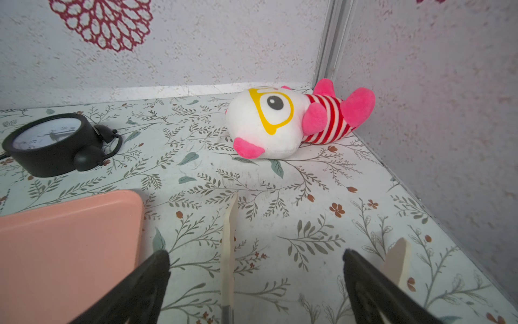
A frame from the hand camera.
(1) Do we move right or left to line up with the pink-and-white plush toy seen at column 280, row 120? Reply in plain English.
Solution: Should be right.
(2) Gripper vs the pink-and-white plush toy seen at column 280, row 120 in the camera picture: move up or move down to point straight at it? Reply in plain English.
Solution: Shift up.
(3) In the left-right direction, how far is the black clock seen at column 50, row 140 from the fingers? (in cm) Reply in plain English.
Solution: Roughly 28 cm left for the black clock seen at column 50, row 140.
(4) How far apart are the fingertips and the flat pink tray seen at column 70, row 238? (in cm) Reply in plain English.
Solution: Estimated at 20 cm.
